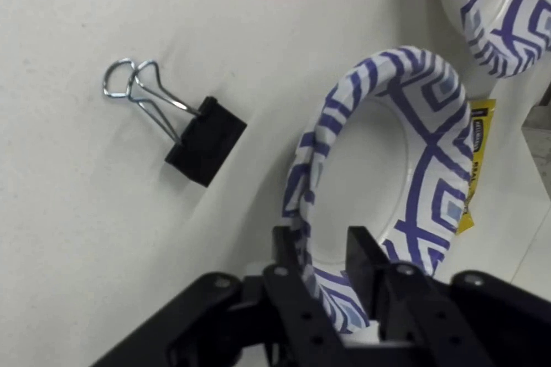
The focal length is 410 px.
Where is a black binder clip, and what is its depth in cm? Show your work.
Location: (196, 156)
Edge pixels: (108, 69), (227, 156)
Size in the image = √((227 − 108)² + (156 − 69)²) = 147 px
True size ≈ 5.7 cm
Distance from the camera = focal length × true size ÷ size in the image = 410 × 5.7 ÷ 147 = 15.9 cm
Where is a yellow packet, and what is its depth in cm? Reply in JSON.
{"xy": [482, 105], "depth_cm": 30.1}
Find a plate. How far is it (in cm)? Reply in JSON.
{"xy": [400, 89], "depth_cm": 21.7}
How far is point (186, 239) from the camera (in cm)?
18.9
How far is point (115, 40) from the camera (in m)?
0.147
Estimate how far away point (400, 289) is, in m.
0.117
